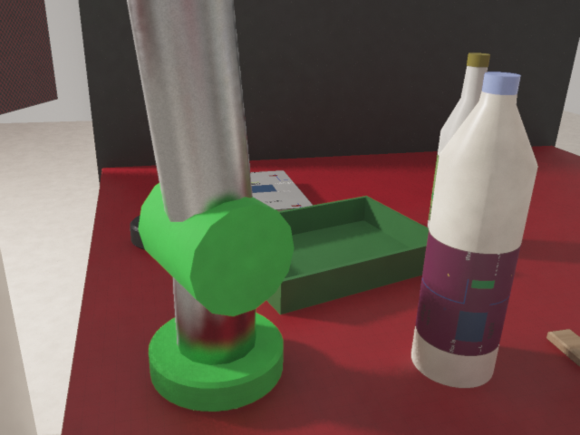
### Say whether the point at <451, 325> is located less than 100 centimetres from the camera that shot this.
Yes.

### Tell me the distance from the camera to the bottle at <474, 239>. Use cm. Digits only.
49.0

### Distance from camera to the tray at <344, 243>: does it exceed 110 centimetres?
No.

